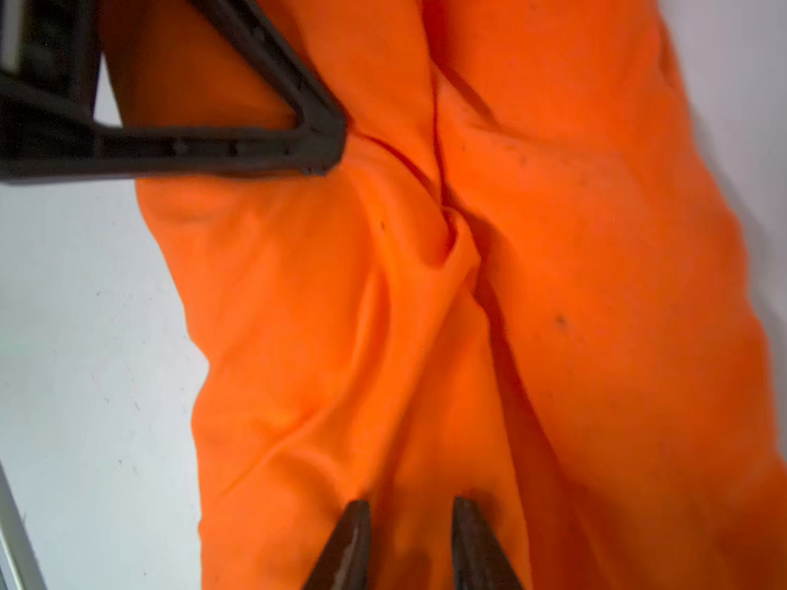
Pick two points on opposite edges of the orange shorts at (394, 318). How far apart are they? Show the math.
Real size ≈ 16.2 cm
Endpoints: (186, 318), (757, 318)
Apparent size = 757 − 186 = 571 px
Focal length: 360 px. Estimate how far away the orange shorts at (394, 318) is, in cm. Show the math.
Distance = focal length × real size ÷ apparent size = 360 × 16.2 ÷ 571 = 10.2 cm
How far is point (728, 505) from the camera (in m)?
0.09
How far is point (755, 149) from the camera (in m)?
0.10
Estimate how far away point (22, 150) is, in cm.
6.9
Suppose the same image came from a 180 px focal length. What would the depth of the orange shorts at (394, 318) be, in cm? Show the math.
Distance = focal length × real size ÷ apparent size = 180 × 16.2 ÷ 571 = 5.1 cm
